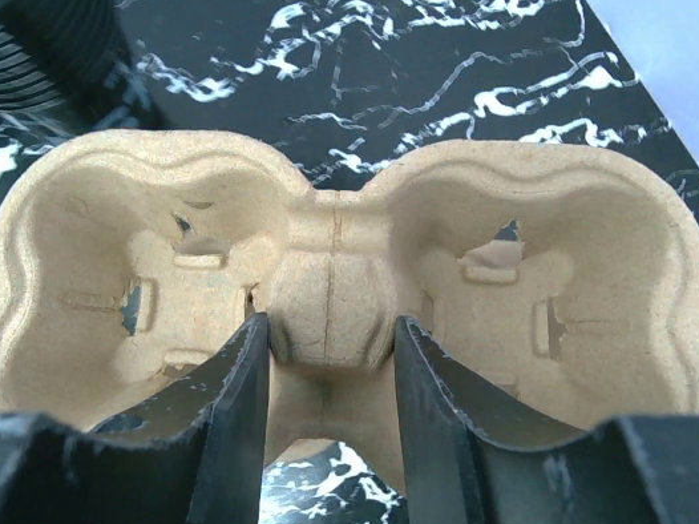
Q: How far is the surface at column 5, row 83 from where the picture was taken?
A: approximately 216 millimetres
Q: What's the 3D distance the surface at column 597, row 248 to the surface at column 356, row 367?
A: approximately 92 millimetres
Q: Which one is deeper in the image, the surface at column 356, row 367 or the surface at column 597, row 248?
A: the surface at column 597, row 248
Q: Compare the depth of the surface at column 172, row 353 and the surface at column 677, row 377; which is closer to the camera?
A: the surface at column 677, row 377
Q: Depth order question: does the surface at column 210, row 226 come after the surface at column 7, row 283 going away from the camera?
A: yes
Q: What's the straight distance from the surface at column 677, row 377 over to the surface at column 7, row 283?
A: approximately 196 millimetres
